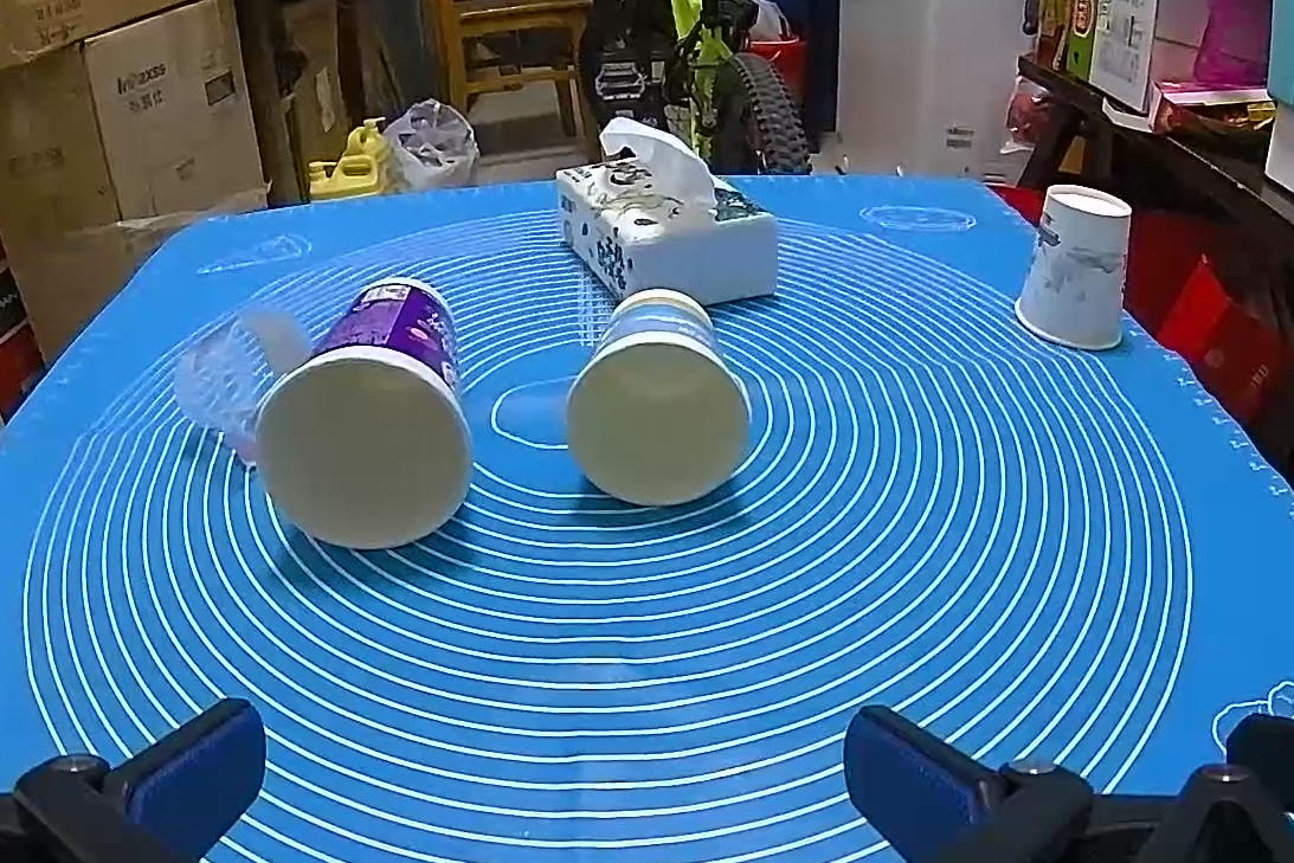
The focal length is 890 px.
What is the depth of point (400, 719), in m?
0.270
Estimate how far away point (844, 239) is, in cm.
54.8
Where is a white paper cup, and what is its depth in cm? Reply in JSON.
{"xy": [1075, 283], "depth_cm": 41.0}
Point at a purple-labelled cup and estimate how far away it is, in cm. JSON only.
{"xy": [371, 425], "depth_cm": 30.7}
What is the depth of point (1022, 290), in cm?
45.3
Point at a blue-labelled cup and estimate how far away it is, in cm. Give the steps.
Position in the image: (661, 407)
Edges: (567, 444), (730, 365)
Size in pixels = sqrt((730 - 567)^2 + (444 - 365)^2) = 181 px
Physical size: about 6.7 cm
Depth = focal length * physical size / size in pixels = 890 * 6.7 / 181 = 32.9 cm
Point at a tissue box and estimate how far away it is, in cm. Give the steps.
Position in the image: (667, 242)
Edges: (614, 296), (713, 176)
Size in pixels = sqrt((713 - 614)^2 + (296 - 176)^2) = 156 px
Physical size: about 8.5 cm
Depth = focal length * physical size / size in pixels = 890 * 8.5 / 156 = 48.5 cm
